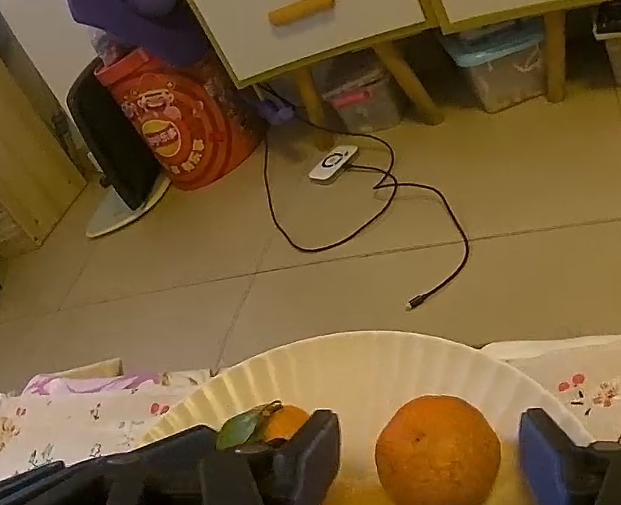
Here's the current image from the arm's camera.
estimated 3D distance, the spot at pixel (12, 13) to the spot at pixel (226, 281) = 43.3 inches
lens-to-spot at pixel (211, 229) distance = 44.2 inches
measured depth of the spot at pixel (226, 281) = 38.3 inches
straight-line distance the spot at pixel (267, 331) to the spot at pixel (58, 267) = 33.4 inches
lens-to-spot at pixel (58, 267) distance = 56.0 inches
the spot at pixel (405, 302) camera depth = 29.1 inches
